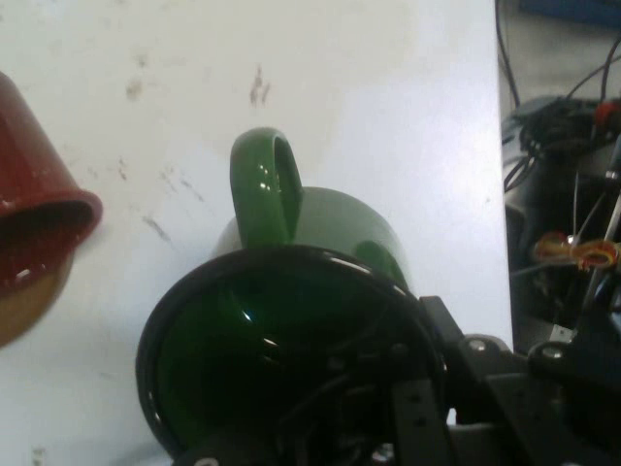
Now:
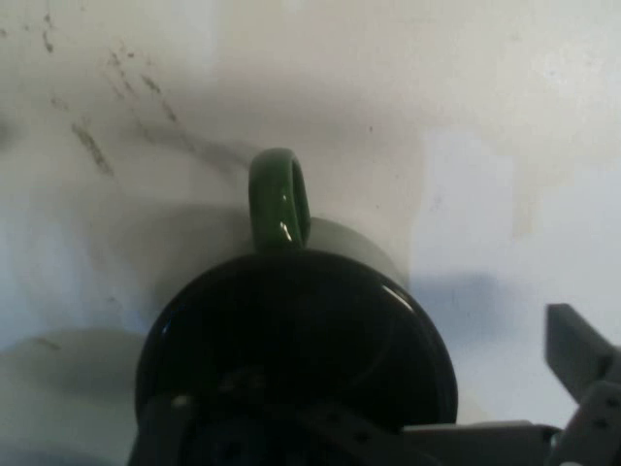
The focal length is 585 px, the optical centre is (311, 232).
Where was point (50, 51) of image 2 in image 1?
[124, 177]
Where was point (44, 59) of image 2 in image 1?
[120, 183]
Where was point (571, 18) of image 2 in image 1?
[410, 92]
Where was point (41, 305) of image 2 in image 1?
[137, 336]
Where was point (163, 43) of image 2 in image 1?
[188, 158]
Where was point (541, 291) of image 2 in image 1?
[446, 249]
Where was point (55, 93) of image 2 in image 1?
[130, 200]
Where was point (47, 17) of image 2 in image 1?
[119, 159]
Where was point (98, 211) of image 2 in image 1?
[165, 265]
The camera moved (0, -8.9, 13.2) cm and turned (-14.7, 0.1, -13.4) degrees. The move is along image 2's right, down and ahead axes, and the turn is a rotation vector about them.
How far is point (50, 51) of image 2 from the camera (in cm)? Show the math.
Match in image 1: (124, 177)
Lens distortion: small
With the camera's turn undone = (124, 177) rotated by (14.7, -0.1, 13.4) degrees = (147, -27)
Disparity in x = 147 - 50 = 97 px
Pixels from centre = 147 - 311 = -164 px
Depth = (focal length × move right - pixels from centre × move ahead) / disparity = (585 × 0 - (-164) × 13.2) / 97 = (0 - (-2164.8)) / 97 = 2164.8 / 97 = 22.3 cm
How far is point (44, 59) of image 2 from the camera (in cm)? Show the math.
Match in image 1: (120, 183)
Lens distortion: small
With the camera's turn undone = (120, 183) rotated by (14.7, -0.1, 13.4) degrees = (142, -21)
Disparity in x = 142 - 44 = 98 px
Pixels from centre = 142 - 311 = -169 px
Depth = (focal length × move right - pixels from centre × move ahead) / disparity = (585 × 0 - (-169) × 13.2) / 98 = (0 - (-2230.8)) / 98 = 2230.8 / 98 = 22.8 cm
